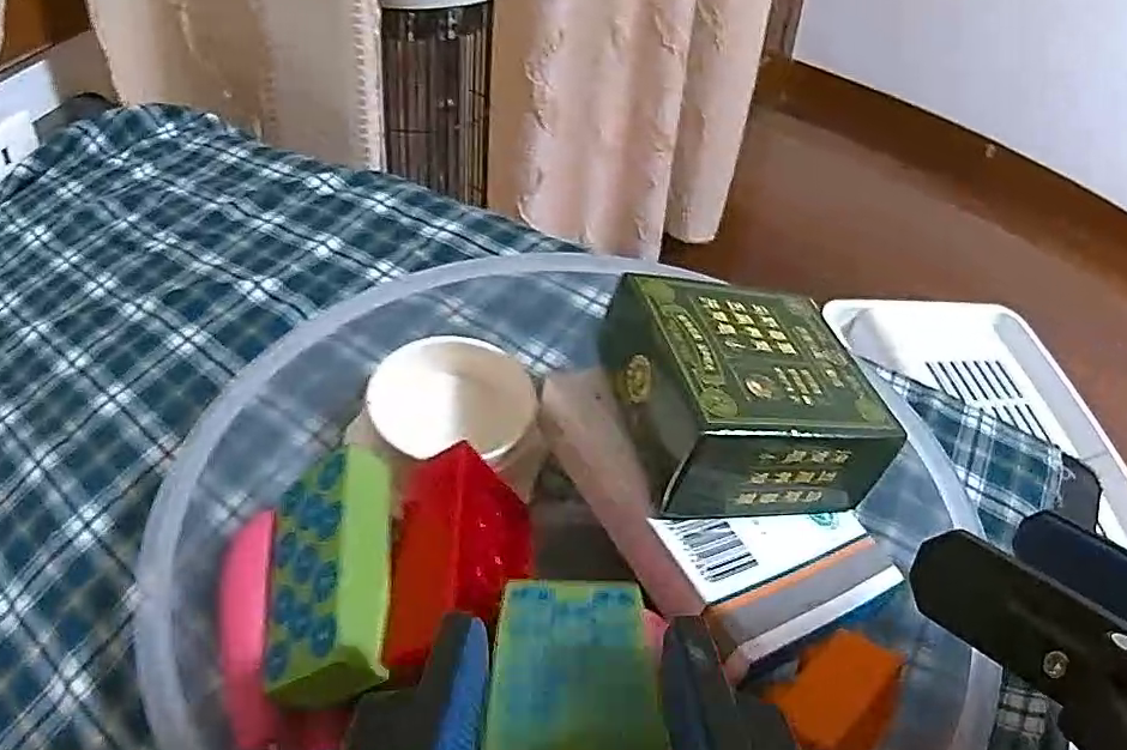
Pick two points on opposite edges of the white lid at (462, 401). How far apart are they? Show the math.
Real size ≈ 5.1 cm
Edges: (366, 389), (538, 411)
Size in pixels = √((538 − 366)² + (411 − 389)²) = 173 px
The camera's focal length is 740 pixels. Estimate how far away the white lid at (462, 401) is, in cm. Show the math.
Distance from the camera = focal length × real size ÷ size in pixels = 740 × 5.1 ÷ 173 = 21.8 cm
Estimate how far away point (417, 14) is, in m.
0.509
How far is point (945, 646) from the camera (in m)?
0.183
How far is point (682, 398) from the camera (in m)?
0.172
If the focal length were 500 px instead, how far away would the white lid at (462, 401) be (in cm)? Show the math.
Distance from the camera = focal length × real size ÷ size in pixels = 500 × 5.1 ÷ 173 = 14.7 cm
